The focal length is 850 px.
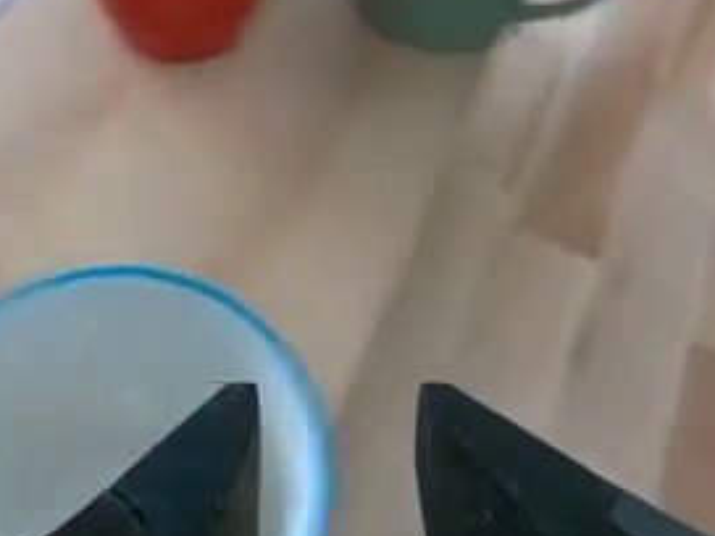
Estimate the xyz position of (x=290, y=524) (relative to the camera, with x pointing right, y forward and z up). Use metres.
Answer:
(-0.013, 0.157, -0.048)

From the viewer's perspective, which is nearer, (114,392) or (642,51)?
(114,392)

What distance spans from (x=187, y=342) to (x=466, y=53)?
235 millimetres

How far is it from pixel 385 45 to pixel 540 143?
0.092 metres

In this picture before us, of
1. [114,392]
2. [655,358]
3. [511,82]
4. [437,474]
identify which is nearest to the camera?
[437,474]

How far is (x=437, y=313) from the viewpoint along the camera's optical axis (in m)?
0.354

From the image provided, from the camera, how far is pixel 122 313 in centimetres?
17.5

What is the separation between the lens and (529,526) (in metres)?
0.073

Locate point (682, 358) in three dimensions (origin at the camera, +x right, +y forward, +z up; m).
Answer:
(0.130, 0.359, -0.037)

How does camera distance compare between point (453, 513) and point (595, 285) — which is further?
point (595, 285)

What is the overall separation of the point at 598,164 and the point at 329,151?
0.464 ft

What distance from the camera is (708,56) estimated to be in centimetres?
45.2

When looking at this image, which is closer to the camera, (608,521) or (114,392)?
(608,521)

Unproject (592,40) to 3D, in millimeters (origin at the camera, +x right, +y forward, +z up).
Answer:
(118, 448, 116)

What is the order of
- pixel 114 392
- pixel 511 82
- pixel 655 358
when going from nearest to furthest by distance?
pixel 114 392 < pixel 655 358 < pixel 511 82

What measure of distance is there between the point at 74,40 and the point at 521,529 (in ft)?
1.055

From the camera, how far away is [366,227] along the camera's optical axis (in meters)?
0.317

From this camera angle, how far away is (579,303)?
36.5 centimetres

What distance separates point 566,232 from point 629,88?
97 mm

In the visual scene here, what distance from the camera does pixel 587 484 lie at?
0.259 feet

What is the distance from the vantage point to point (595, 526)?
71 millimetres

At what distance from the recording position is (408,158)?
336 millimetres

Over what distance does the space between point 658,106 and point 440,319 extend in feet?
0.551
